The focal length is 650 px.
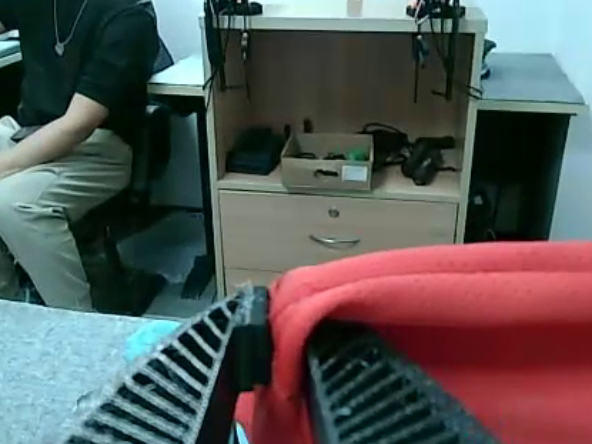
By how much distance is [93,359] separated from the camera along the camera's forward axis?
733 millimetres

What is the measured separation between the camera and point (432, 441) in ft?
0.290

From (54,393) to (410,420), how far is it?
0.666m

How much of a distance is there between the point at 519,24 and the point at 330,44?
53.9 cm

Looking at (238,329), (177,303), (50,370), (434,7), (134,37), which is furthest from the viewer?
(177,303)

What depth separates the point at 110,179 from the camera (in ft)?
4.993

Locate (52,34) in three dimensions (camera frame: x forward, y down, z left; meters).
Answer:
(1.472, -0.427, 0.557)

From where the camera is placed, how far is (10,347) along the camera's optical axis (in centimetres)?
77.1

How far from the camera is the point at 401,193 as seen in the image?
1348 mm

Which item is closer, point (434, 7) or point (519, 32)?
point (434, 7)

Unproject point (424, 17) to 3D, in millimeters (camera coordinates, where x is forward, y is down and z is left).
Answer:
(1185, -378, -238)

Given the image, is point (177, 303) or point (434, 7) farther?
point (177, 303)

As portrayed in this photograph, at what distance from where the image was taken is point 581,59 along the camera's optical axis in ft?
5.177

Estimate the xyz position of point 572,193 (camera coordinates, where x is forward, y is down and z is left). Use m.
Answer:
(1.630, -0.072, -0.695)

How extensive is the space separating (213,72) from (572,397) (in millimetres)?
1272

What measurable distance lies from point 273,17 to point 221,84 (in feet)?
0.657

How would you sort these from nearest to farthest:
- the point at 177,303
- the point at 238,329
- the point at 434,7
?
1. the point at 238,329
2. the point at 434,7
3. the point at 177,303

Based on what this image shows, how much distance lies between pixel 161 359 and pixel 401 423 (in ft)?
0.127

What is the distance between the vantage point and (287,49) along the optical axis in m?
1.465

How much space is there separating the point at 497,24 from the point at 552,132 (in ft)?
1.171

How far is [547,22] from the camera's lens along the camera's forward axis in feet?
5.272

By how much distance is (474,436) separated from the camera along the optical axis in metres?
0.087
